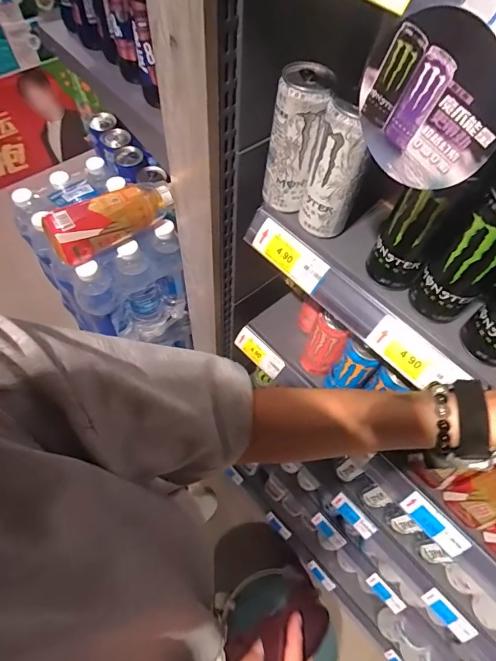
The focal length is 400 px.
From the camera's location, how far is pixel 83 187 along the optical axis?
70.9 cm

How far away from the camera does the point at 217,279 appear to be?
0.642 meters

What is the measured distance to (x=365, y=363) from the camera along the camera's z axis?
55.6 cm

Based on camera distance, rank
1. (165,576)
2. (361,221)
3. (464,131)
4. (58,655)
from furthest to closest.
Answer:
(361,221), (165,576), (464,131), (58,655)

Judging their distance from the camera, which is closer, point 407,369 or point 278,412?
point 278,412

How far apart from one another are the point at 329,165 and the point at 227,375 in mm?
233

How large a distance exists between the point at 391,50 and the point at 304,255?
244 millimetres

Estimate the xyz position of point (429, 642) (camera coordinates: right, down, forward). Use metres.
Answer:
(0.453, 0.779, 0.986)

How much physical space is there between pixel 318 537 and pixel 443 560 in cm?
64.1

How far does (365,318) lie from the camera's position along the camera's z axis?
1.462ft

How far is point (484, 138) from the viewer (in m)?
0.228

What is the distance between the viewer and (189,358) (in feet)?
1.161

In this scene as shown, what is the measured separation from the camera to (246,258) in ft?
2.412

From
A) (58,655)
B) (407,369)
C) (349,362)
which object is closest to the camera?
(58,655)

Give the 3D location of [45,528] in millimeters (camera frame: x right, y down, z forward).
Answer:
(-112, 109, 218)

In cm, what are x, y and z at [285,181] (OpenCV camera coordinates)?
(4.3, -17.2, 45.8)

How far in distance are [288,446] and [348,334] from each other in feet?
0.837

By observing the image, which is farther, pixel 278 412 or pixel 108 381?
pixel 278 412

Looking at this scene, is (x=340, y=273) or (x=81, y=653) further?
(x=340, y=273)

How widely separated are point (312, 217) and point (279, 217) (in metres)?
0.055

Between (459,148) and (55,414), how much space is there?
0.970 ft

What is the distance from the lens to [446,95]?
0.773 feet

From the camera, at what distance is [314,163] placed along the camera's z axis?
0.419 metres
